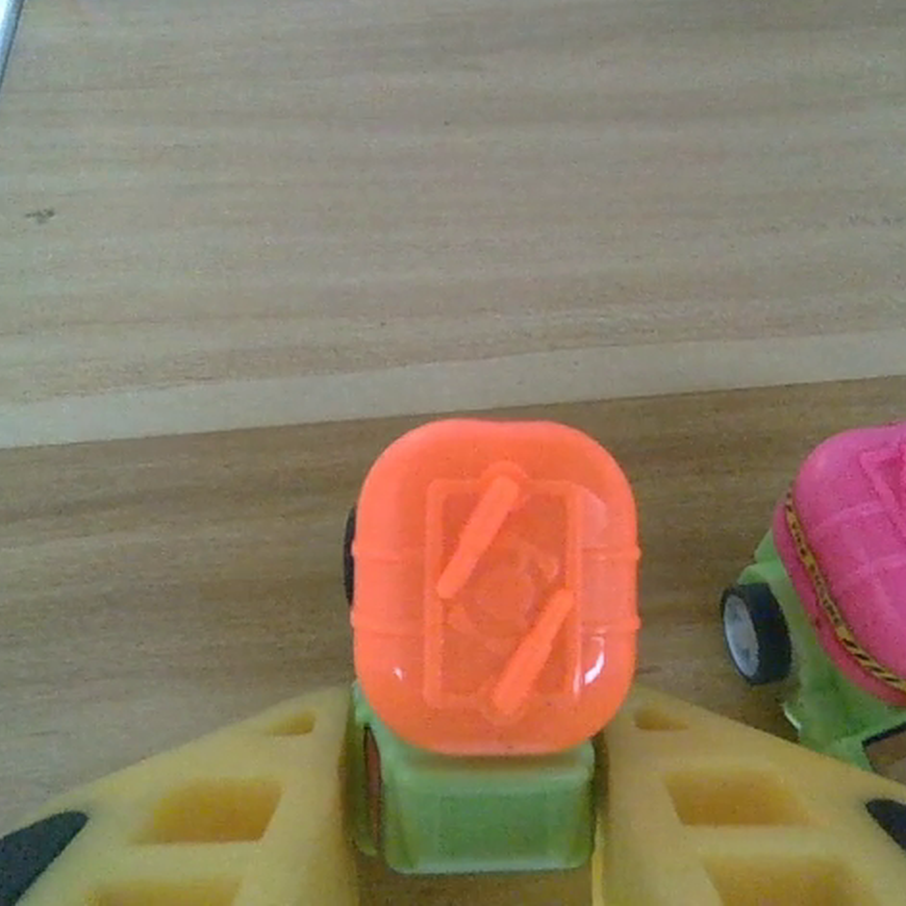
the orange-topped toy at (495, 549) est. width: 0.9 in
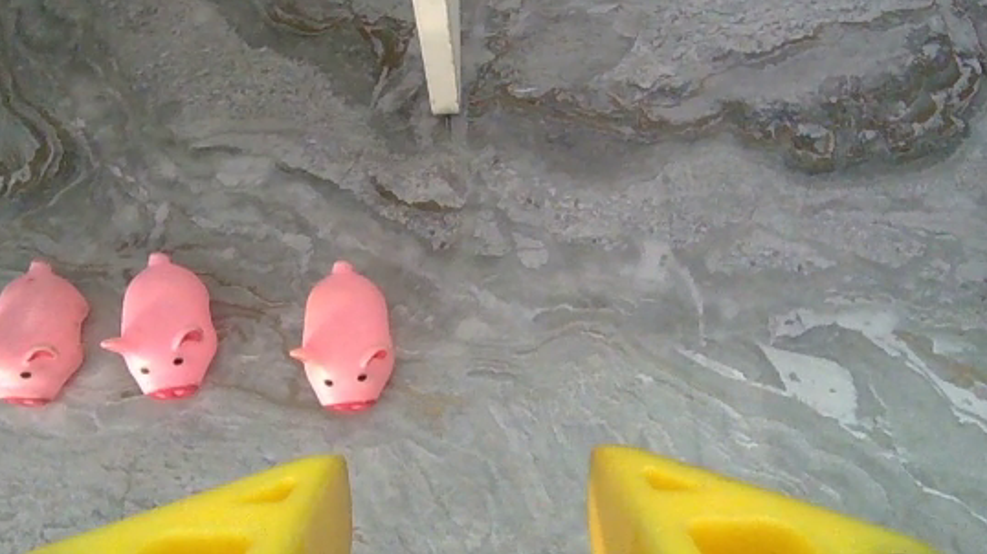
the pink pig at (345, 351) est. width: 1.3 in
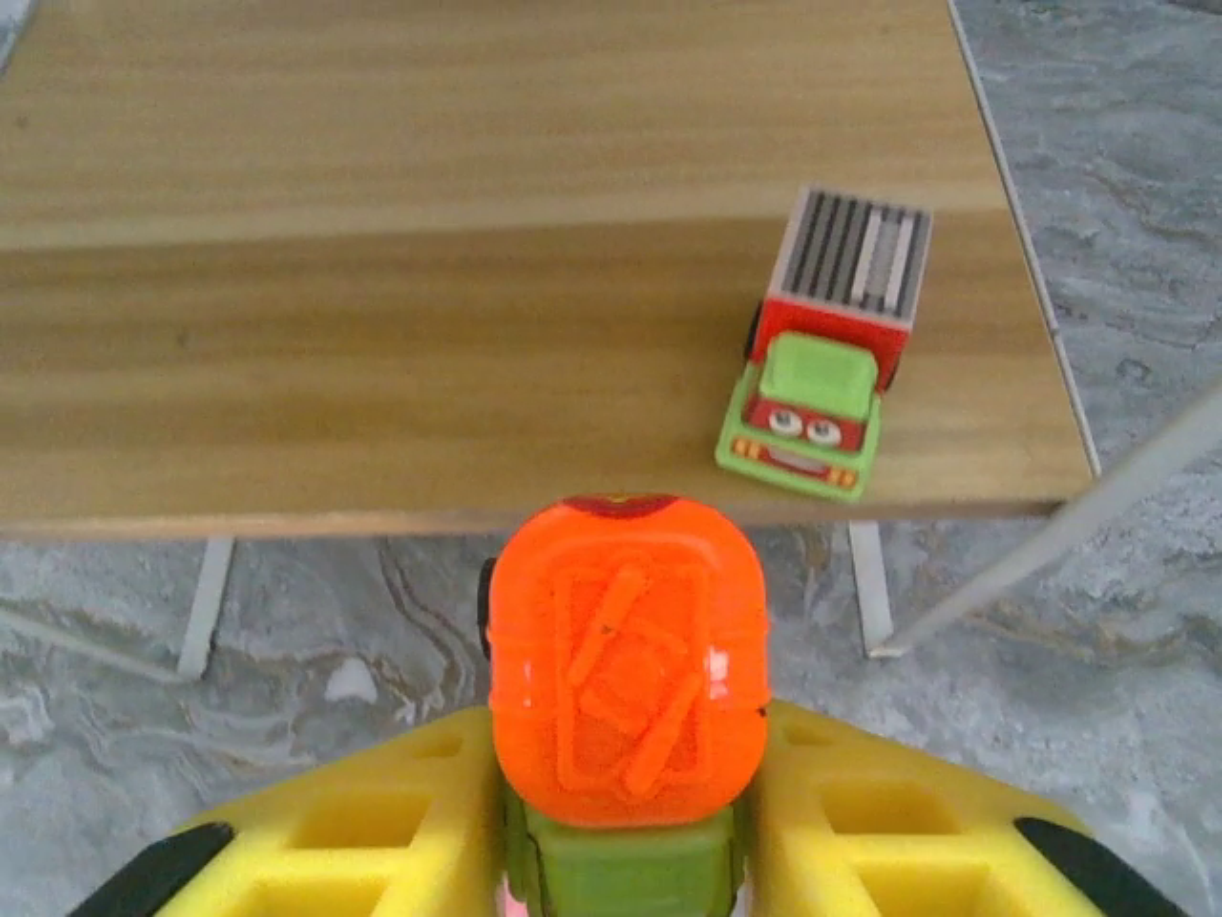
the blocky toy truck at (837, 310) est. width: 1.1 in
